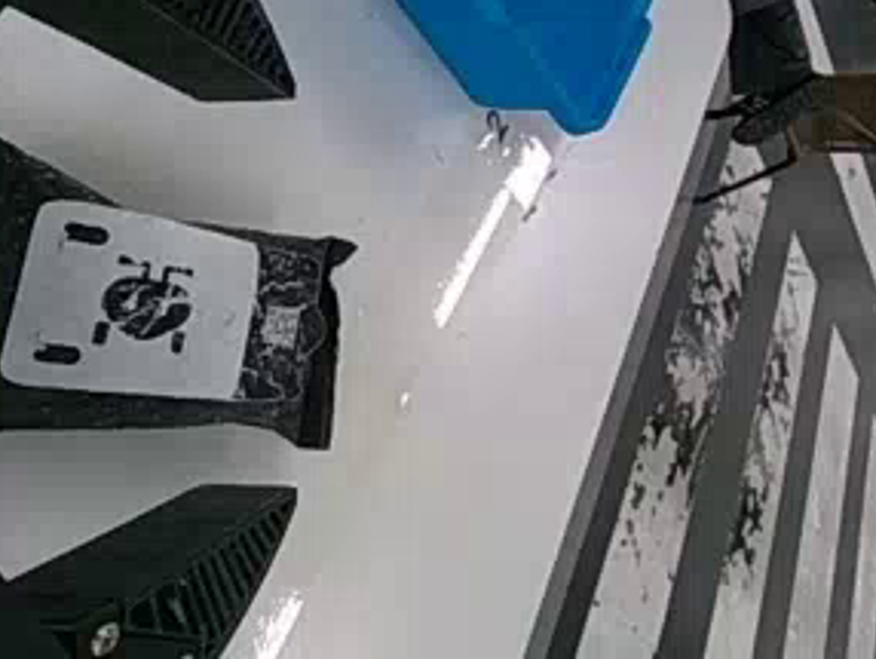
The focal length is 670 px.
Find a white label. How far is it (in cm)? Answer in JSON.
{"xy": [139, 283], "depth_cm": 19.4}
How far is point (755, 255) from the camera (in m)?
2.76
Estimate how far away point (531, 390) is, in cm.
41.7
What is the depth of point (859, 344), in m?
3.98
